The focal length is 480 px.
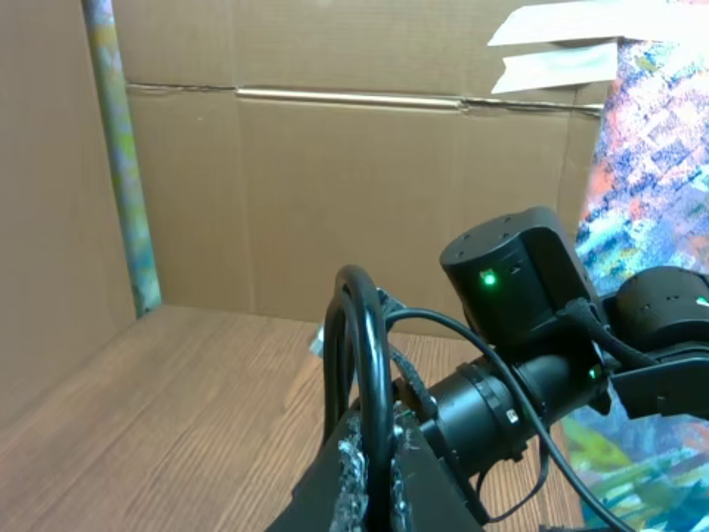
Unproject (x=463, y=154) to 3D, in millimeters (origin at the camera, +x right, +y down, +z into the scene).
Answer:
(182, -186, 791)

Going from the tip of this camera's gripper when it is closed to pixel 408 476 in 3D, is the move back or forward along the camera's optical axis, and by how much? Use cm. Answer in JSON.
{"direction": "back", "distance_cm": 2.8}

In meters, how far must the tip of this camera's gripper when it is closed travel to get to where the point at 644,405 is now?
0.212

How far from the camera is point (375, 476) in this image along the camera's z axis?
8.0 centimetres

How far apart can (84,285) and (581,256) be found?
0.867 metres

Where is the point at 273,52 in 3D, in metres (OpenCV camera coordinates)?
(-0.131, -0.349, 0.794)

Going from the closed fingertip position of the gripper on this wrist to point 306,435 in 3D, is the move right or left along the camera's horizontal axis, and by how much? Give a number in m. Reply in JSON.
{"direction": "left", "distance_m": 0.074}

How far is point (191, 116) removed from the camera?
34.24 inches

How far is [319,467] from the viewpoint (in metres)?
0.070

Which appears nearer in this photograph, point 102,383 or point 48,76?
point 48,76

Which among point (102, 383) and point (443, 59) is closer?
point (443, 59)

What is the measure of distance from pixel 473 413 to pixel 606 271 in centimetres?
68.6

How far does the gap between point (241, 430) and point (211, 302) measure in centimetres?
37.9

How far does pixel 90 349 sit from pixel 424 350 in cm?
59.5

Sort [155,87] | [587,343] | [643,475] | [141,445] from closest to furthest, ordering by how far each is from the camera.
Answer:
[587,343]
[141,445]
[155,87]
[643,475]

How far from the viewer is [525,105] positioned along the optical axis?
2.429 feet

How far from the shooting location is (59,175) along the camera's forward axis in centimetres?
77.4

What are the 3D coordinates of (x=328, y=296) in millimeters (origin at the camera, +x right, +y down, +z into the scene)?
(-49, 60, 955)

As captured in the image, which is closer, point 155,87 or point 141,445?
point 141,445

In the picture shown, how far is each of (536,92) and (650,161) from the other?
0.222 meters

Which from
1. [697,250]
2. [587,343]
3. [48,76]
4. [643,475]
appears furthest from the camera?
[643,475]

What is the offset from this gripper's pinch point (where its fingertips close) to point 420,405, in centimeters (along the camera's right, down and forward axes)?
(3.2, 4.5, 17.3)

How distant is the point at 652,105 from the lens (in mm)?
713

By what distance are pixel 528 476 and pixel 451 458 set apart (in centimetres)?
44.7

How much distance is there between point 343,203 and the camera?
2.852 ft

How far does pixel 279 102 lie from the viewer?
82.5 cm

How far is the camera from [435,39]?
0.732m
